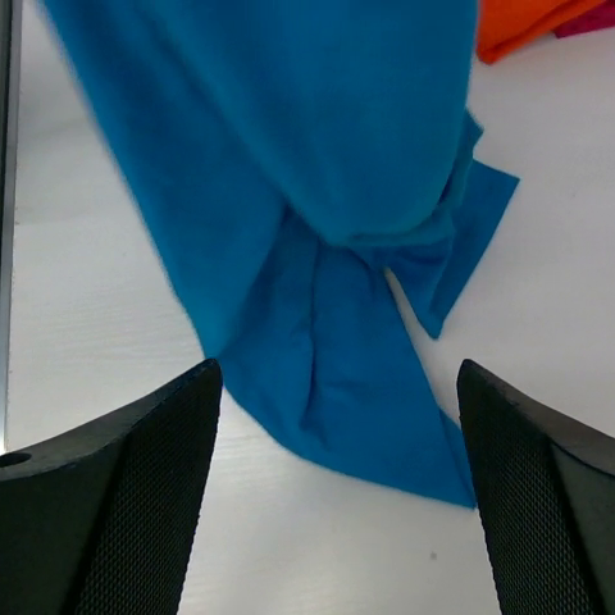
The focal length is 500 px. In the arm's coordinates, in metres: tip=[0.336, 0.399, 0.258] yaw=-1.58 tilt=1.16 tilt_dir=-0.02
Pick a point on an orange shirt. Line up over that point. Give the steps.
Orange shirt: pixel (525, 26)
Going straight down, the gripper lands at: (338, 416)
Offset right in the image ≈ 0.162 m
Offset up in the image ≈ 0.327 m
Image right, in the arm's axes = (cos(yaw), sin(yaw)) = (cos(-1.58), sin(-1.58)) = (-0.009, -1.000)
Image up, in the arm's axes = (-sin(yaw), cos(yaw)) = (1.000, -0.009)
Move = offset right × image right + offset up × image up = 0.162 × (-0.009, -1.000) + 0.327 × (1.000, -0.009) = (0.326, -0.165) m
New position = tip + move = (0.336, 0.399) + (0.326, -0.165) = (0.662, 0.234) m
Distance to move = √(0.326² + (-0.165)²) = 0.365 m
Lined up already (within 0.02 m)? 0.365 ≥ 0.02, so no
